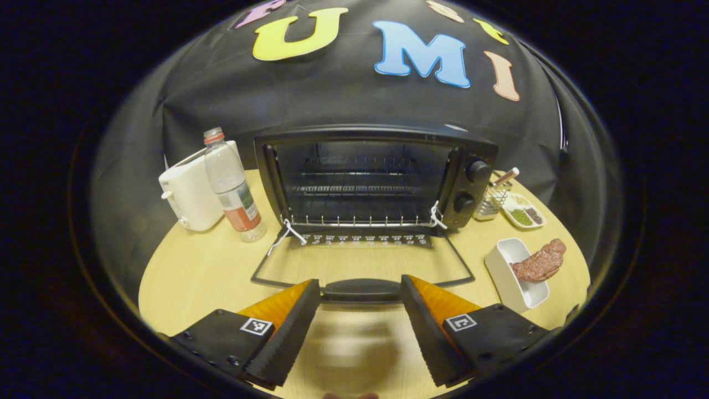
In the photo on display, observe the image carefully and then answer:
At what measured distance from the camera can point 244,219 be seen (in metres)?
0.257

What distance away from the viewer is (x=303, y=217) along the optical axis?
31.1cm

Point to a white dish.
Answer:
(507, 271)

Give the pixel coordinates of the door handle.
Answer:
(360, 288)

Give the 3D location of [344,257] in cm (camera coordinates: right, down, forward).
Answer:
(-1.6, 9.6, 26.3)

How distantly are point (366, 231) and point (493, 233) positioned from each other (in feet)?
0.906

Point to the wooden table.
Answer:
(199,271)

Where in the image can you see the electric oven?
(376, 177)

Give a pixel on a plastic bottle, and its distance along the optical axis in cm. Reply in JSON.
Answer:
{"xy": [232, 189], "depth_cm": 22.1}

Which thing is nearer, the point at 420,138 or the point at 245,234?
the point at 420,138

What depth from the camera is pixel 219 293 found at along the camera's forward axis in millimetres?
183

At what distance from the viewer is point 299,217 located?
0.303 metres

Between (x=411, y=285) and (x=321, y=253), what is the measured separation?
0.587 feet

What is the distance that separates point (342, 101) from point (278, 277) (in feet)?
1.759

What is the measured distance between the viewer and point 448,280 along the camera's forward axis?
8.47 inches

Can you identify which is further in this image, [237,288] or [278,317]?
[237,288]

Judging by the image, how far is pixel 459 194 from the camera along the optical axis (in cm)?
23.6

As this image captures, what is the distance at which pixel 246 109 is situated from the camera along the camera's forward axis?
1.419ft

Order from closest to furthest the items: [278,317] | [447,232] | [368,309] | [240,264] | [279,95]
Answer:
[278,317]
[368,309]
[240,264]
[447,232]
[279,95]

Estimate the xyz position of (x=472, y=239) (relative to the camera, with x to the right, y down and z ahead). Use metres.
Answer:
(0.227, 0.078, 0.283)

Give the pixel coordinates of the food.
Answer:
(539, 263)

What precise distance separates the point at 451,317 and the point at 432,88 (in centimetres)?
63.6

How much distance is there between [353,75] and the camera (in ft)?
1.314
